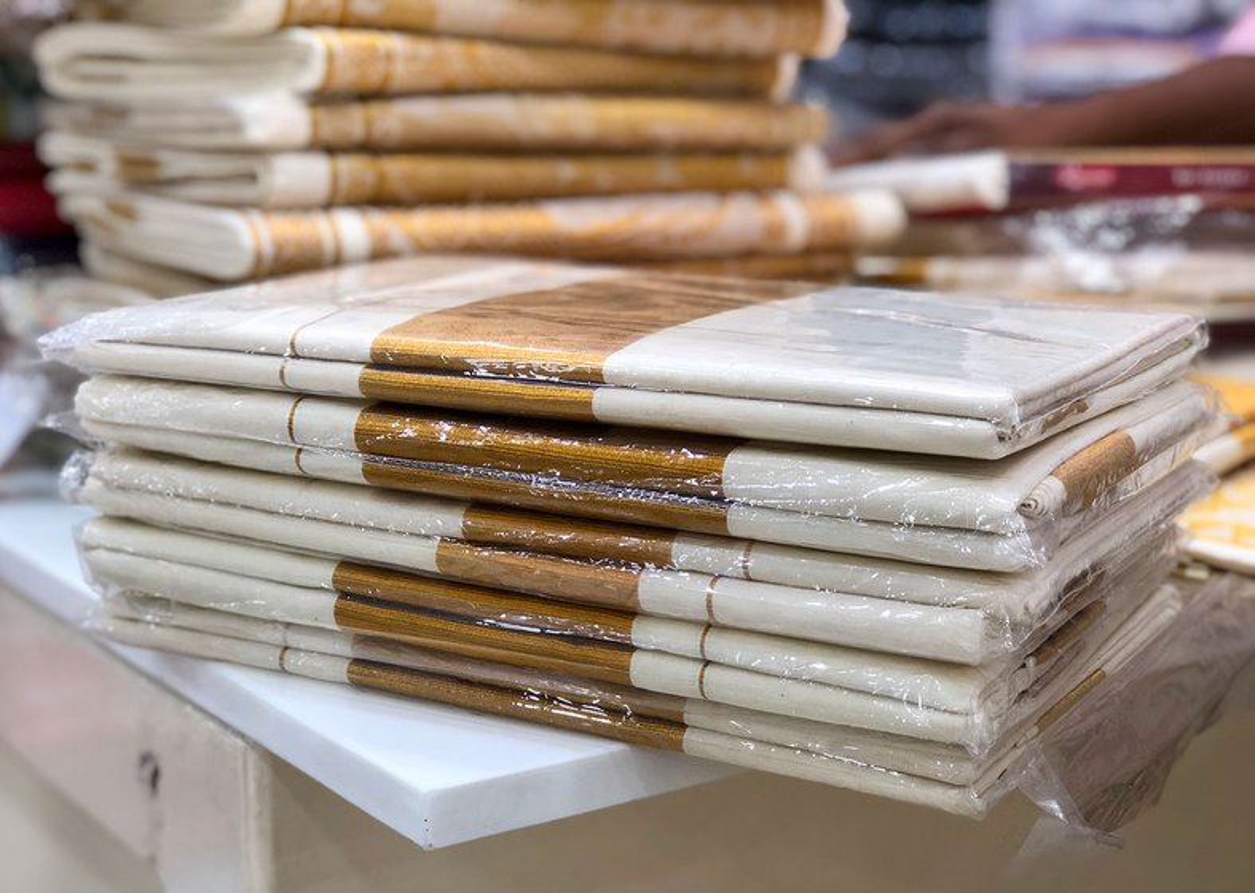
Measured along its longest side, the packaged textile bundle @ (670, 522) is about 15in.
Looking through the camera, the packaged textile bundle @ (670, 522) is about 29in away.
